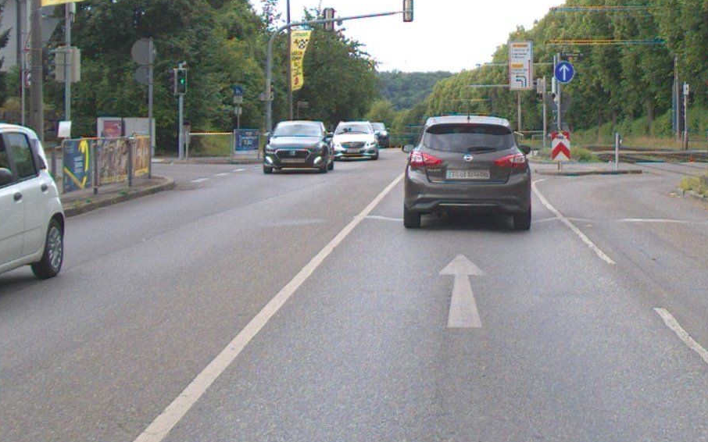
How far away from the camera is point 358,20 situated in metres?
52.6

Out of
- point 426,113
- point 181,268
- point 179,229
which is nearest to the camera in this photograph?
point 181,268

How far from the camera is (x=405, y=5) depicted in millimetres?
52684

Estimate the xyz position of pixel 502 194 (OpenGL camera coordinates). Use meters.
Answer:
(1.93, 0.33, -16.36)

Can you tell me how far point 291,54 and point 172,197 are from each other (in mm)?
50158

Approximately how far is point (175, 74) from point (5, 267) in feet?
115

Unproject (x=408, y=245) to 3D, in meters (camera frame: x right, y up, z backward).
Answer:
(0.65, -0.28, -15.18)

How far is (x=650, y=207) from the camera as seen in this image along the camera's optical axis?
846 inches

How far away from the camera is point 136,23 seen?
49.6 m

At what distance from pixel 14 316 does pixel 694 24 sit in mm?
55248

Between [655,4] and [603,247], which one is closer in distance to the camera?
[603,247]

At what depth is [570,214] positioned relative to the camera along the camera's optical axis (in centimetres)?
1972

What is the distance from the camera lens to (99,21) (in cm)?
4819

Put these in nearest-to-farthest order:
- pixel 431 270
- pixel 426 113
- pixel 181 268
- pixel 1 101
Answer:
1. pixel 431 270
2. pixel 181 268
3. pixel 426 113
4. pixel 1 101

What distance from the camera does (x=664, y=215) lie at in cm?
1990

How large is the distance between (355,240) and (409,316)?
5.73m

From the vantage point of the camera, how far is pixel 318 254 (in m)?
14.3

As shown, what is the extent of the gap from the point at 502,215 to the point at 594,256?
3.60m

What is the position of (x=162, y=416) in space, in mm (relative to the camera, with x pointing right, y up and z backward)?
(-958, -935, -6624)

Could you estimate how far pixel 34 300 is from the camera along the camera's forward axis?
37.8 feet

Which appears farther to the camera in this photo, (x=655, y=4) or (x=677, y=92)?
(x=677, y=92)

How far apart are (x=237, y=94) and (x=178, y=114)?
823 cm

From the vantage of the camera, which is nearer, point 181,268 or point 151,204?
point 181,268
